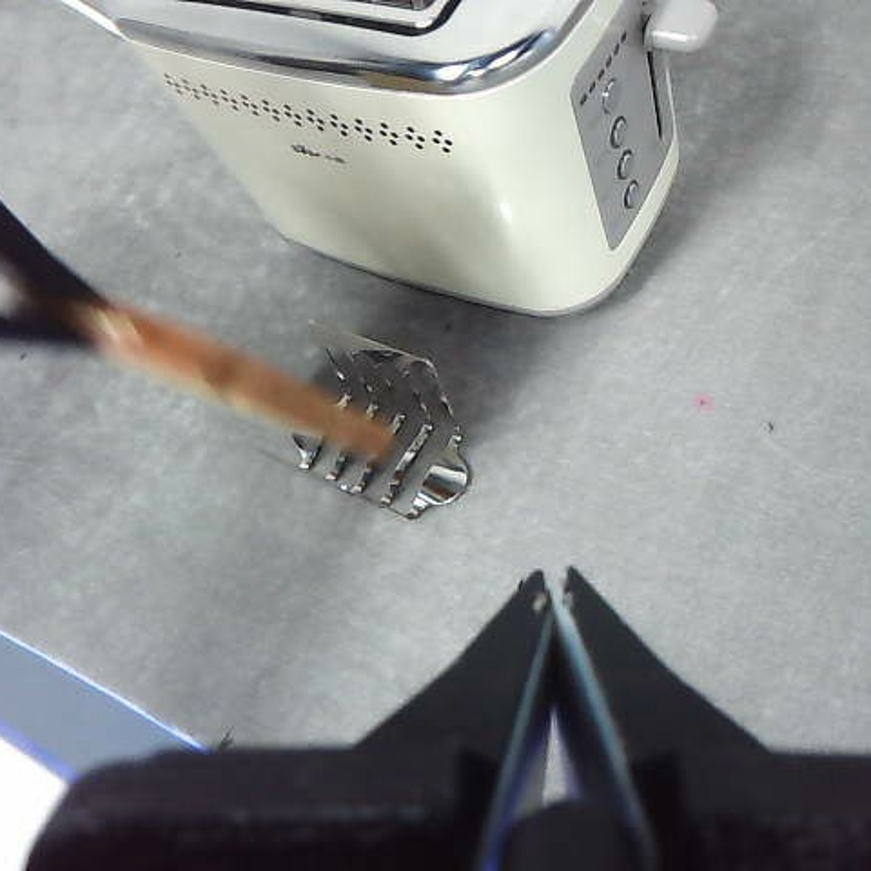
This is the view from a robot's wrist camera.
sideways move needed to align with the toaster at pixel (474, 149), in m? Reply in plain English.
Lining my fingers up with the toaster at pixel (474, 149) takes a sideways move of 0.033 meters to the left.
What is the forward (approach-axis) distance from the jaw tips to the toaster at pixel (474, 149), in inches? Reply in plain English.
The remaining forward travel before the fingers are even with the toaster at pixel (474, 149) is 9.9 inches.
